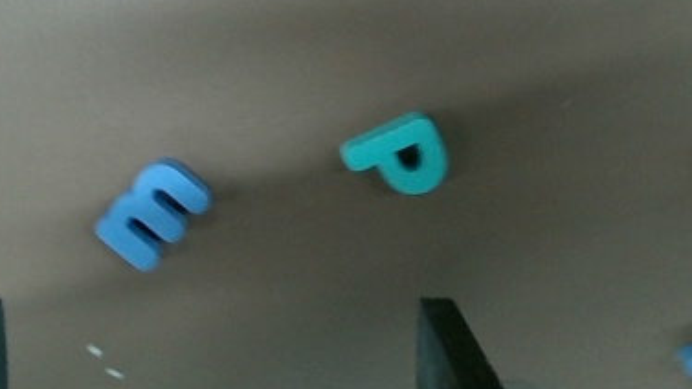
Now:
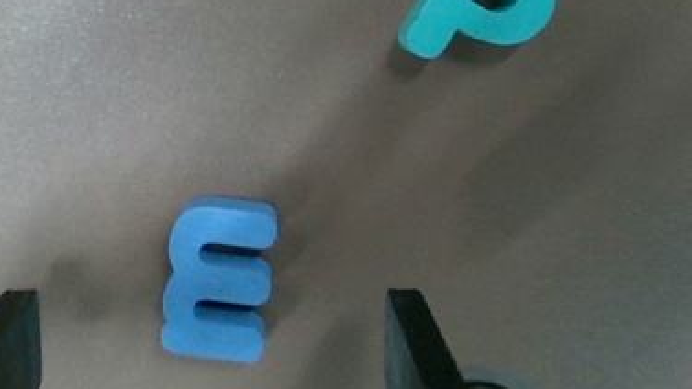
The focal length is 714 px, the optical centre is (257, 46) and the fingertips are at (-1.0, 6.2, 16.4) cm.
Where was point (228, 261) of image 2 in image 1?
[165, 206]
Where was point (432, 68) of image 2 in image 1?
[348, 175]
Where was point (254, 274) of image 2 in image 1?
[175, 222]
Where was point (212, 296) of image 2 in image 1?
[142, 219]
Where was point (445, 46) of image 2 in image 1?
[364, 169]
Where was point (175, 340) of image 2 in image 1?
[103, 229]
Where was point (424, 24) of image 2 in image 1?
[359, 150]
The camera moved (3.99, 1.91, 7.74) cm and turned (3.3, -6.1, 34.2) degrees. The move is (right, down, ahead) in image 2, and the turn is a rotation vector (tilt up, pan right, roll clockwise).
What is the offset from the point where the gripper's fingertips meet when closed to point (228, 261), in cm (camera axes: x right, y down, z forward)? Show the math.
Match in image 1: (165, 206)
Lens distortion: small
With the camera's turn undone = (165, 206) rotated by (-3.3, 6.1, -34.2) degrees = (355, 250)
Disparity in x = 355 - 228 = 127 px
Pixels from centre = 355 - 257 = 98 px
Depth = (focal length * move right - pixels from centre * move ahead) / disparity = (714 * 3.99 - 98 * 7.74) / 127 = (2848.86 - 758.52) / 127 = 2090.34 / 127 = 16.5 cm
Right of the camera = (x - centre x) * depth / focal length = (228 - 257) * 16.5 / 714 = -0.7 cm
Down from the camera = (y - centre y) * depth / focal length = (261 - 46) * 16.5 / 714 = 5.0 cm
From the fingertips = (right, down, depth) - fingertips = (-0.7, 5.0, 16.5) - (-1.0, 6.2, 16.4) = (0.3, -1.2, 0.1) cm
Between the fingers? maybe
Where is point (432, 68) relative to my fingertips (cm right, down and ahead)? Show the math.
Match in image 1: (348, 175)
Lens distortion: small
With the camera's turn undone = (348, 175) rotated by (-3.3, 6.1, -34.2) degrees = (495, 120)
Disparity in x = 495 - 432 = 63 px
Pixels from centre = 495 - 257 = 238 px
Depth = (focal length * move right - pixels from centre * move ahead) / disparity = (714 * 3.99 - 238 * 7.74) / 63 = (2848.86 - 1842.12) / 63 = 1006.74 / 63 = 16.0 cm
Right of the camera = (x - centre x) * depth / focal length = (432 - 257) * 16.0 / 714 = 3.9 cm
Down from the camera = (y - centre y) * depth / focal length = (68 - 46) * 16.0 / 714 = 0.5 cm
From the fingertips = (right, down, depth) - fingertips = (3.9, 0.5, 16.0) - (-1.0, 6.2, 16.4) = (4.9, -5.7, -0.4) cm
Between the fingers? no
